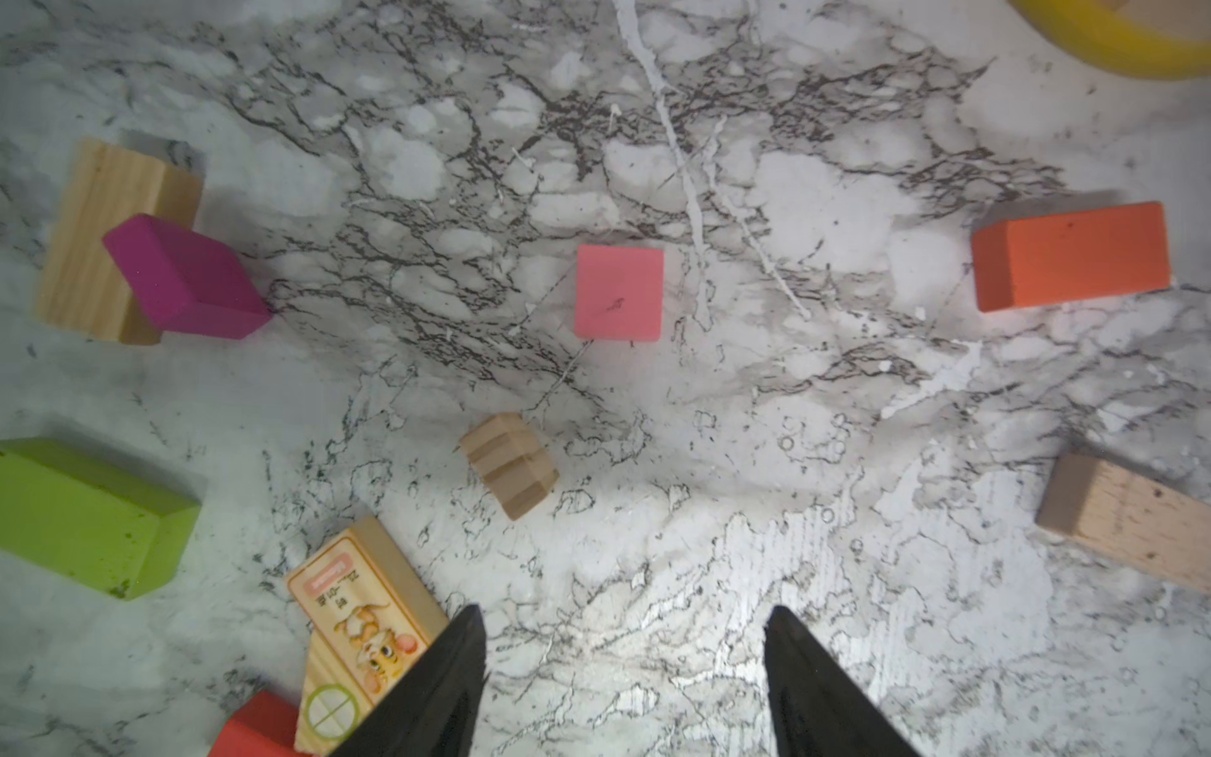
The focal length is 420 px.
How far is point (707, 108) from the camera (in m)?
0.16
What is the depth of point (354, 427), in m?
0.16
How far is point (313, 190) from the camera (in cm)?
15.7
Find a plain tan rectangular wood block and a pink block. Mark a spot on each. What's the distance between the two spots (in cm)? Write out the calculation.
Plain tan rectangular wood block: at (120, 185), depth ≈ 14.1 cm
Pink block: at (195, 293), depth ≈ 13.0 cm
Offset across the image ≈ 5.1 cm
Depth offset = 14.1 − 13.0 = 1.1 cm
Total distance = √(offset across the image² + depth offset²) = √(5.1² + 1.1²) = 5.2 cm
